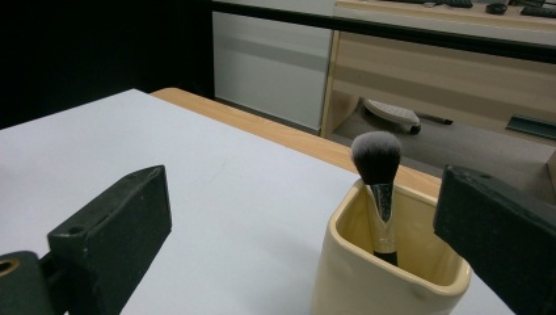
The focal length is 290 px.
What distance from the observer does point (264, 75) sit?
170.4 centimetres

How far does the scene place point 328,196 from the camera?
1.202ft

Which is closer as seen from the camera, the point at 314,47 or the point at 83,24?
the point at 83,24

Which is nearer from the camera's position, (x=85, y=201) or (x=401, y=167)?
(x=85, y=201)

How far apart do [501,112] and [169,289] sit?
1.350 meters

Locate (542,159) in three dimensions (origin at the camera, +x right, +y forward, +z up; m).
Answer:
(1.521, 1.626, -0.013)

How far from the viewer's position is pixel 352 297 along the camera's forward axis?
180 millimetres

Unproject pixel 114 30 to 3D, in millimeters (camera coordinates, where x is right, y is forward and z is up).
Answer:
(-712, 1238, 553)

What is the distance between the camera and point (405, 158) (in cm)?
157.5

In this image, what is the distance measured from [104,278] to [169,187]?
32.8 centimetres

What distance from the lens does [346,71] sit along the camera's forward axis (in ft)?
4.678

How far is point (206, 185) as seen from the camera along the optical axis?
0.375 m

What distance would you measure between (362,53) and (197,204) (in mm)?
1233

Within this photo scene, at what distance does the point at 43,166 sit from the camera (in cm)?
39.6

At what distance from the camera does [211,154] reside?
43.6 cm

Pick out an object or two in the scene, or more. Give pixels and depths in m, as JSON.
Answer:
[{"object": "cup", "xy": [386, 269], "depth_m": 0.155}]

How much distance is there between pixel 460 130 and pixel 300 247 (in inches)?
78.90

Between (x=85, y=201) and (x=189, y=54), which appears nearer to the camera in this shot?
(x=85, y=201)
